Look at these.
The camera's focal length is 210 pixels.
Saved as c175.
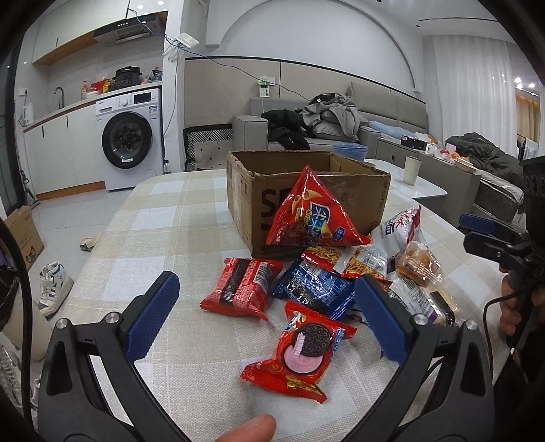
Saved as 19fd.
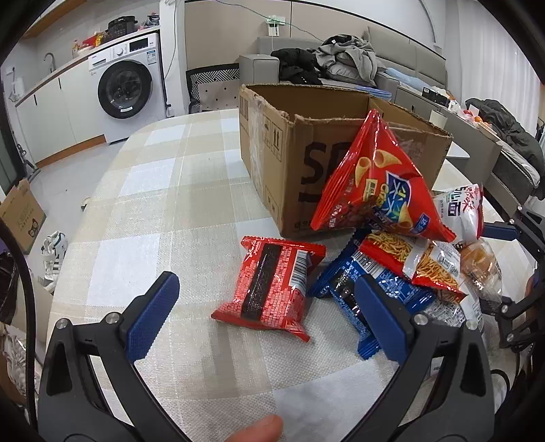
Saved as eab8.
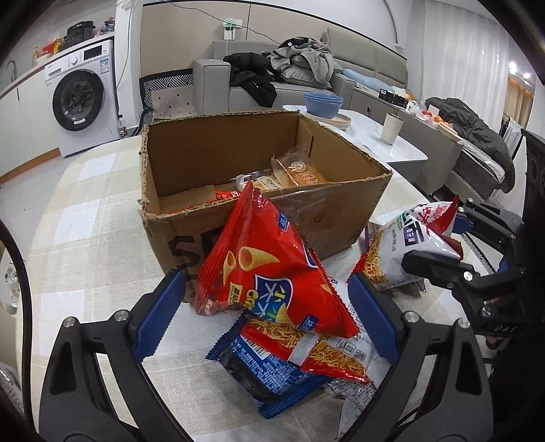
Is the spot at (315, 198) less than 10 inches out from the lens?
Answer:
yes
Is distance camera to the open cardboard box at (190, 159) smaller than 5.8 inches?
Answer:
no
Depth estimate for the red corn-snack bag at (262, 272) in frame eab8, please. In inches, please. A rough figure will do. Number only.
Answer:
5
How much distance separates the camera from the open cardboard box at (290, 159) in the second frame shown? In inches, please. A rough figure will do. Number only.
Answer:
6
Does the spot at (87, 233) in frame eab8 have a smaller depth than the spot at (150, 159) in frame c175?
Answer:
yes
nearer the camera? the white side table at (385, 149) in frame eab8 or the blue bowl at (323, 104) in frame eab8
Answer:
blue bowl
